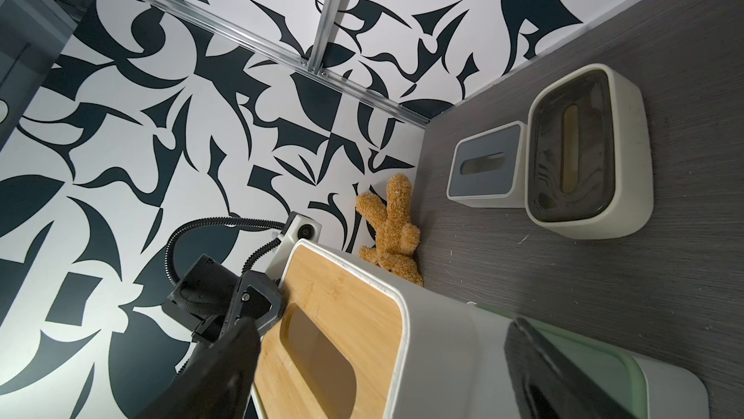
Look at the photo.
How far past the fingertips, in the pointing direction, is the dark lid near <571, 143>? About 10.8 inches.
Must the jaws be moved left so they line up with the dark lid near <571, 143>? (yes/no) No
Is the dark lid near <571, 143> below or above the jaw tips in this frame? Above.
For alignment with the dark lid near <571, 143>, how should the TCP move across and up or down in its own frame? Right: 9.3 inches / down: 1.7 inches.
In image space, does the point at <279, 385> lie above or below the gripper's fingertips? Below.
